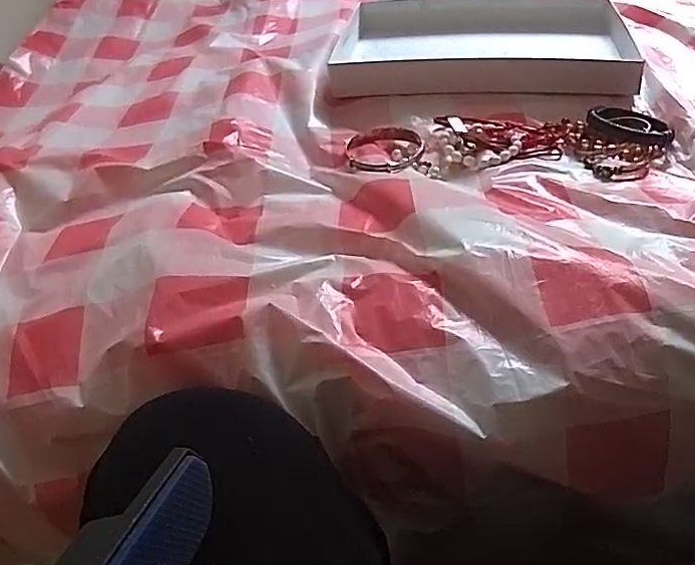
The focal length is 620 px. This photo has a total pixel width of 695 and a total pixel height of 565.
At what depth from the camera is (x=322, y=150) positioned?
1.660 feet

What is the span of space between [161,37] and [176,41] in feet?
0.115

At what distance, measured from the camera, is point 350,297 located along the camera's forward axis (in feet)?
1.155

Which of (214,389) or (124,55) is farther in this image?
(124,55)

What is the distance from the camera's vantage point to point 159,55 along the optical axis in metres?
0.722

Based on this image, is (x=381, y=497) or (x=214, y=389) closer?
(x=214, y=389)

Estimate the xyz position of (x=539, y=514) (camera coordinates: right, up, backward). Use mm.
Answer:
(103, -130, -316)

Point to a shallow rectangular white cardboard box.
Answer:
[485, 46]

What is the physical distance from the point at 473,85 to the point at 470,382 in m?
0.330

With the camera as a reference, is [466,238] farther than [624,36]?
No

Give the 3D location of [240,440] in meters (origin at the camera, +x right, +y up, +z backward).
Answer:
(-0.050, -0.070, -0.271)

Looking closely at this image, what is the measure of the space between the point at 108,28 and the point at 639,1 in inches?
28.60

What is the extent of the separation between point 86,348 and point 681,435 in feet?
1.121

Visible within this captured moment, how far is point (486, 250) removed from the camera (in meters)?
0.343

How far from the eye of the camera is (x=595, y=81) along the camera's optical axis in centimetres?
50.5

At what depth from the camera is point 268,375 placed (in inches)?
12.75

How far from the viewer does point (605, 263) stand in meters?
0.322

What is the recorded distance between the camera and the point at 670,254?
339mm
